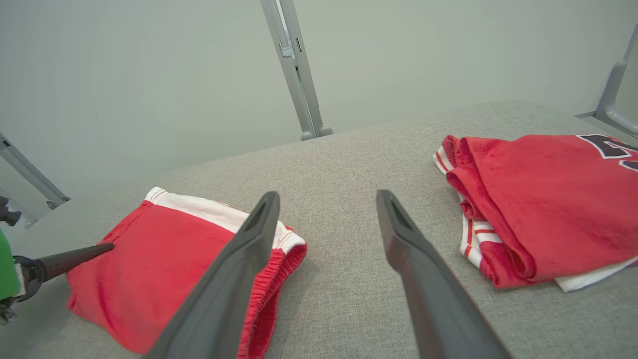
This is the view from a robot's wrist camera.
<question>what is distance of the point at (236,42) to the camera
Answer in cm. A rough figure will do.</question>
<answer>58 centimetres</answer>
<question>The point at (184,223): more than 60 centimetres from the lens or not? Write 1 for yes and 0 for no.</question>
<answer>0</answer>
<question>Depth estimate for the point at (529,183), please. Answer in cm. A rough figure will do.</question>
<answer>22 centimetres</answer>
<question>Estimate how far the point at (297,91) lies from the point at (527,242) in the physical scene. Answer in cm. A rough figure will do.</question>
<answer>58 centimetres</answer>
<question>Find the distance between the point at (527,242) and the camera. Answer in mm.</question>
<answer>175 millimetres</answer>
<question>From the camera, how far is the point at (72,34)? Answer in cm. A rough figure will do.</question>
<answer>56 centimetres</answer>
